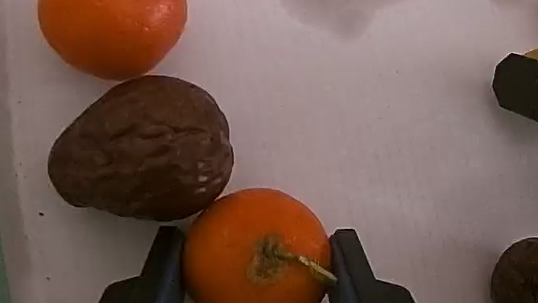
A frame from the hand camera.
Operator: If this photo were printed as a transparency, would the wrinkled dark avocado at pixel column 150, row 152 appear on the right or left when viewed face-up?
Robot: left
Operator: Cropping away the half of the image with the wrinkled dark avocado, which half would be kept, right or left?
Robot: right
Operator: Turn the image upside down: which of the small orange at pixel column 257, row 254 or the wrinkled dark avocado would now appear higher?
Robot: the small orange
